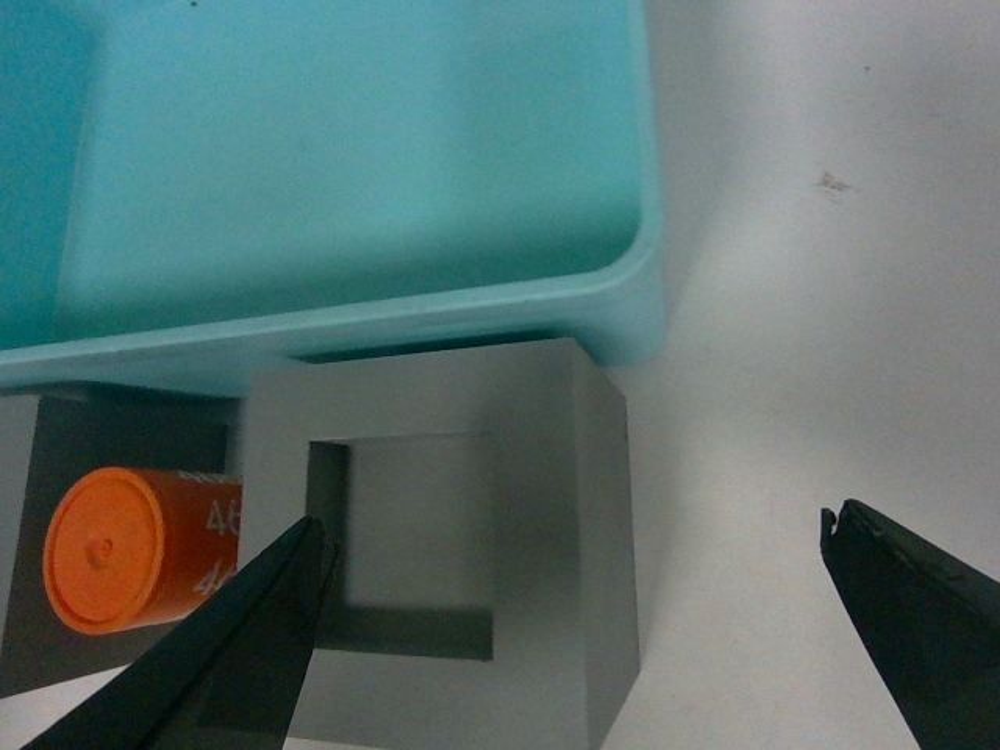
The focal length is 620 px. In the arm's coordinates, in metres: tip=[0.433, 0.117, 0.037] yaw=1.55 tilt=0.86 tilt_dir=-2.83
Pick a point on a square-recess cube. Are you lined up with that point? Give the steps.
Square-recess cube: pixel (463, 472)
Where the gripper would land if lowered vertically: (604, 533)
Offset right in the picture ≈ -0.033 m
Offset up in the picture ≈ 0.014 m
Picture right, in the arm's axes = (cos(yaw), sin(yaw)) = (cos(1.55), sin(1.55)) = (0.021, 1.000)
Picture up, in the arm's axes = (-sin(yaw), cos(yaw)) = (-1.000, 0.021)
Move = offset right * picture right + offset up * picture up = -0.033 * (0.021, 1.000) + 0.014 * (-1.000, 0.021) = (-0.015, -0.033) m
Goal = tip + move = (0.433, 0.117) + (-0.015, -0.033) = (0.418, 0.084) m
Distance to move = sqrt((-0.015)^2 + (-0.033)^2) = 0.036 m
Lined up (within 0.02 m)? 0.036 >= 0.02, so no
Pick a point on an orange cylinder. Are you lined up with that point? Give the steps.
Orange cylinder: pixel (141, 539)
Where the gripper would land if lowered vertically: (604, 533)
Offset right in the picture ≈ -0.126 m
Offset up in the picture ≈ -0.003 m
Picture right, in the arm's axes = (cos(yaw), sin(yaw)) = (cos(1.55), sin(1.55)) = (0.021, 1.000)
Picture up, in the arm's axes = (-sin(yaw), cos(yaw)) = (-1.000, 0.021)
Move = offset right * picture right + offset up * picture up = -0.126 * (0.021, 1.000) + (-0.003) * (-1.000, 0.021) = (0.000, -0.126) m
Goal = tip + move = (0.433, 0.117) + (0.000, -0.126) = (0.433, -0.009) m
Distance to move = sqrt(0.000^2 + (-0.126)^2) = 0.126 m
Lined up (within 0.02 m)? 0.126 >= 0.02, so no
